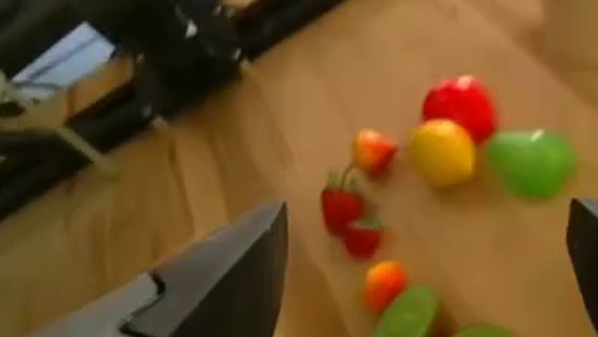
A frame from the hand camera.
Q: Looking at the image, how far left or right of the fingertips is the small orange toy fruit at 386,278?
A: left by 0.4 inches
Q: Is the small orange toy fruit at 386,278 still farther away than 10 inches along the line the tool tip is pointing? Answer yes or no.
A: no
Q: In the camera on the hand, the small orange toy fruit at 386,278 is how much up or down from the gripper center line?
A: down by 6.2 inches
